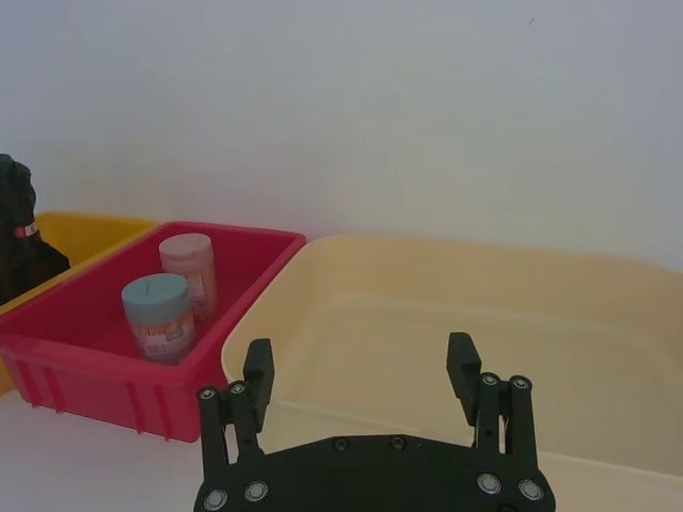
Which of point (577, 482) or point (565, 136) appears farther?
point (565, 136)

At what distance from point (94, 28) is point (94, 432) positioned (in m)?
0.411

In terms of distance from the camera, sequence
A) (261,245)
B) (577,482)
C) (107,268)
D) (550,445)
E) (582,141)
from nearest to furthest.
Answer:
1. (577,482)
2. (550,445)
3. (582,141)
4. (107,268)
5. (261,245)

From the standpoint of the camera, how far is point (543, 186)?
39.1 centimetres

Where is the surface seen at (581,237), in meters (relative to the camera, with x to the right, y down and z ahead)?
(0.227, -0.018, 0.398)

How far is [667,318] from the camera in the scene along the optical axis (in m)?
0.386

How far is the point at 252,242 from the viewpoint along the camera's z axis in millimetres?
482

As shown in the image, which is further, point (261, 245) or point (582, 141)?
point (261, 245)

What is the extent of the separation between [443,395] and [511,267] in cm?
15.2

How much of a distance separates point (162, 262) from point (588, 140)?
1.333 feet

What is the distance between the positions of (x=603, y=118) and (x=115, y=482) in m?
0.466

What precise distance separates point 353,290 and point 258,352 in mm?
310

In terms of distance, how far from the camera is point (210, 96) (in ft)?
1.469

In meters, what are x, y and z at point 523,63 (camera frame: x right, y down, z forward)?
(0.152, -0.163, 0.351)

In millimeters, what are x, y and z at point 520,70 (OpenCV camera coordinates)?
(151, -158, 355)

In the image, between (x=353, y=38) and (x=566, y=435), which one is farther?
(x=353, y=38)

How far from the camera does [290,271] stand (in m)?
0.384

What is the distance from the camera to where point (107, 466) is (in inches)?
11.47

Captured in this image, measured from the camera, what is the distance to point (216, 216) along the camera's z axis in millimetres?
506

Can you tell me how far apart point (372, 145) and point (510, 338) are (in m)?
0.234

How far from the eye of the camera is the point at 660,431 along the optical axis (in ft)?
1.015

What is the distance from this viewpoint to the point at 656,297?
38.8 centimetres

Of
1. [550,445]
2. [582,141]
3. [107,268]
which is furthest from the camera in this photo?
[107,268]
